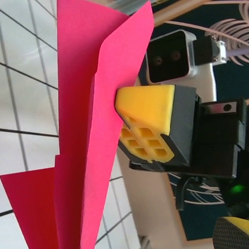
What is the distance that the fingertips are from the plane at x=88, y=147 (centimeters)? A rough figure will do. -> 4 cm.
